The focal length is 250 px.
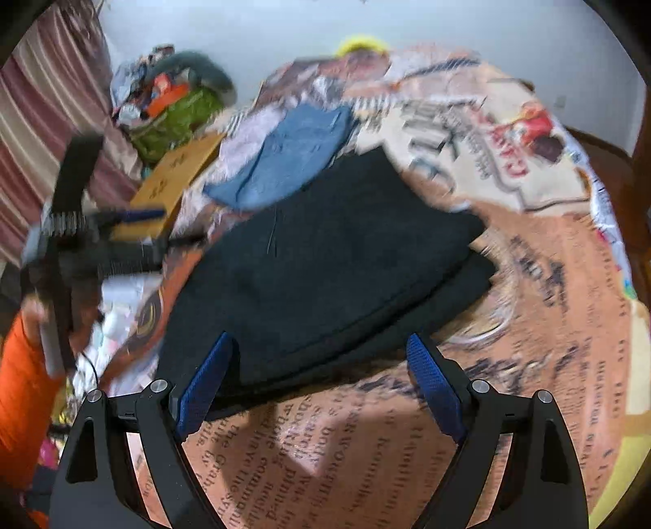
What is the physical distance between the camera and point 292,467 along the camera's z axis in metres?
0.101

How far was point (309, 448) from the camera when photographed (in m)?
0.108

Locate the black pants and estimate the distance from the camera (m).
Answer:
(326, 265), 0.151 m

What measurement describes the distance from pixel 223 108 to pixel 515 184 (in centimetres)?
180.6

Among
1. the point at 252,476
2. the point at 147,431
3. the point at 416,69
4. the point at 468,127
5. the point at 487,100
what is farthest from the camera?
the point at 416,69

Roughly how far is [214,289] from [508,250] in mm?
237

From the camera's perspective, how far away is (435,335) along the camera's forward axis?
0.479ft

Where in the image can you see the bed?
(549, 285)

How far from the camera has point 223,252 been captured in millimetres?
179

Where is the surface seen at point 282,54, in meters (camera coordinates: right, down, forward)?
(-0.207, -1.253, 1.054)

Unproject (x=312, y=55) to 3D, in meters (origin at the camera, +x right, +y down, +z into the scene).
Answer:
(-0.029, -1.214, 1.043)

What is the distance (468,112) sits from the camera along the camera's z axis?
0.279 meters

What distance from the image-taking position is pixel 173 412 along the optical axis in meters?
0.060

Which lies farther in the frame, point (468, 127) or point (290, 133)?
point (290, 133)

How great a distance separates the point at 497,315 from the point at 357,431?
126mm

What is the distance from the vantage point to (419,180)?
0.250 metres

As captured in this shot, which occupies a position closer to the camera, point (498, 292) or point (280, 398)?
point (280, 398)

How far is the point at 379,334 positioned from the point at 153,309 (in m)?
0.363

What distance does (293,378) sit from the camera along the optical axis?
0.115 m
